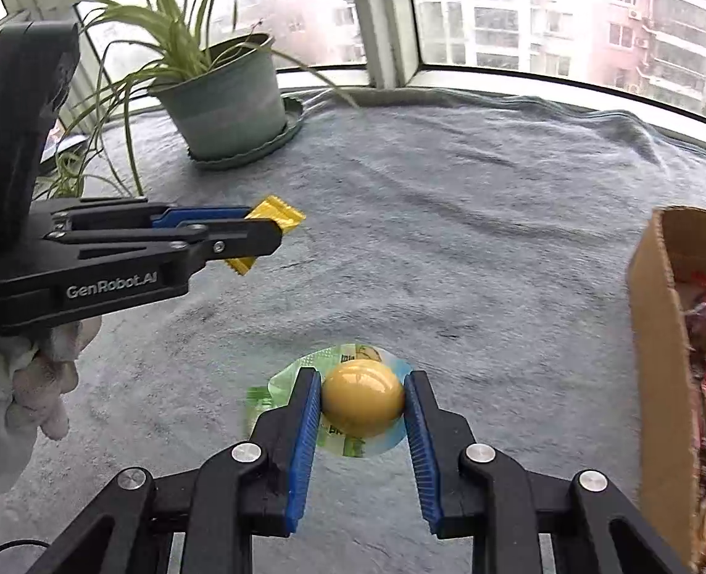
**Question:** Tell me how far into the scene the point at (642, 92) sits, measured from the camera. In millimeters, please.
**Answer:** The point at (642, 92) sits about 312 mm away.

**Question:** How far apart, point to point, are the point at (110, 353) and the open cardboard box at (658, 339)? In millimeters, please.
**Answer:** ~381 mm

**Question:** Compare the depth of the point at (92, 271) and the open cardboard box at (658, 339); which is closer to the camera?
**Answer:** The nearer one is the point at (92, 271).

